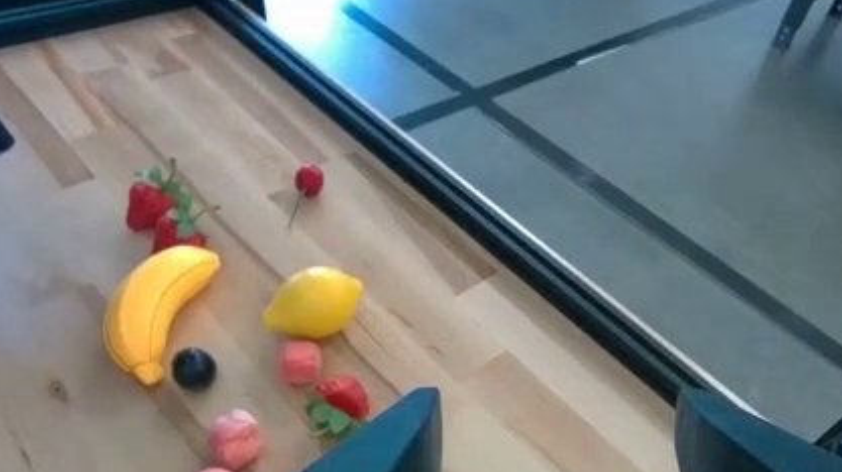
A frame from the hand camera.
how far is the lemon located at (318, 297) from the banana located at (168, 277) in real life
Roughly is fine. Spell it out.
Nine centimetres.

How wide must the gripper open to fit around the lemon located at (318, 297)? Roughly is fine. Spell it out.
Four centimetres.

